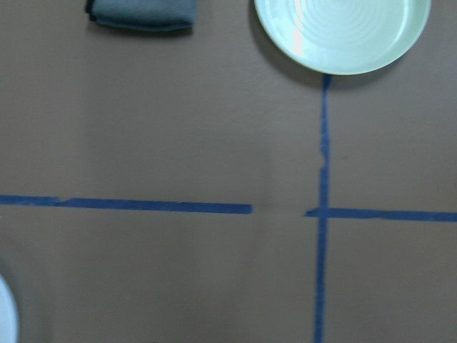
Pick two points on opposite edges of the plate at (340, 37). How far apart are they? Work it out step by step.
Physical size ~ 15.5 cm
Edge pixels: (270, 37), (418, 37)
Size in pixels = 418 - 270 = 148 px
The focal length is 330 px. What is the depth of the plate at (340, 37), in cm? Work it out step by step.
Depth = focal length * physical size / size in pixels = 330 * 15.5 / 148 = 34.6 cm
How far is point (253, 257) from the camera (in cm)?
33.1
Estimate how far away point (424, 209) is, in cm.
34.0
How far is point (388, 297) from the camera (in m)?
0.329
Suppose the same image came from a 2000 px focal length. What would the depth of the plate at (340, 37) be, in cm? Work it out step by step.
Depth = focal length * physical size / size in pixels = 2000 * 15.5 / 148 = 209.5 cm
